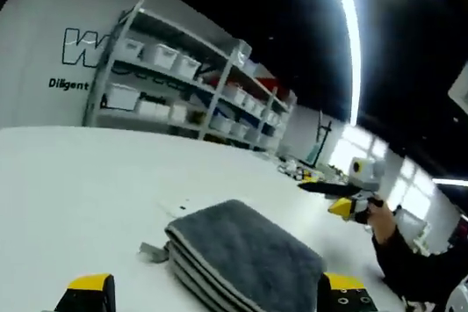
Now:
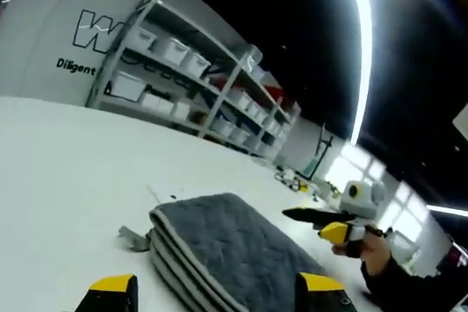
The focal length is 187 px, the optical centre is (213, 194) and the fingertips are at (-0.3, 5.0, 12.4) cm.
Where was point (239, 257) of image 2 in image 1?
[243, 259]
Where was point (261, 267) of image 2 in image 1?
[262, 265]
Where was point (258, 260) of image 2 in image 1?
[260, 259]
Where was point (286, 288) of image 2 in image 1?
[287, 281]
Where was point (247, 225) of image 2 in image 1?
[249, 229]
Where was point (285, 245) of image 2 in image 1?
[285, 242]
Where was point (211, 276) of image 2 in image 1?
[221, 277]
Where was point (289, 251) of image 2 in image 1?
[289, 247]
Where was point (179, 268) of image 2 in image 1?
[195, 273]
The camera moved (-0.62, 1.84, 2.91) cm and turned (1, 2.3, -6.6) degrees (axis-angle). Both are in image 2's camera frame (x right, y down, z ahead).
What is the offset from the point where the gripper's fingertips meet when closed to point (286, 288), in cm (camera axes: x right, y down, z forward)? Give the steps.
In image 1: (287, 281)
Lens distortion: too large to triangulate
Depth by eye ≈ 14.9 cm
Right of the camera ≈ 6.8 cm
Down from the camera ≈ 8.8 cm
Offset = (right, down, depth) − fingertips = (6.8, 8.8, 14.9) − (-0.3, 5.0, 12.4) = (7.1, 3.8, 2.5) cm
If I closed now, would that point be between the fingertips? no
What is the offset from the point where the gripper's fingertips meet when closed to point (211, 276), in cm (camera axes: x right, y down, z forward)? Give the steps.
In image 1: (221, 277)
Lens distortion: small
With the camera's turn undone = (221, 277) rotated by (-1, -2.3, 6.6) degrees = (204, 281)
Disparity in x = 204 − 211 = -7 px, too small to triangulate
Depth by eye ≈ 13.3 cm
Right of the camera ≈ -0.2 cm
Down from the camera ≈ 6.3 cm
Offset = (right, down, depth) − fingertips = (-0.2, 6.3, 13.3) − (-0.3, 5.0, 12.4) = (0.1, 1.3, 0.9) cm
If I closed now, would that point be between the fingertips? maybe
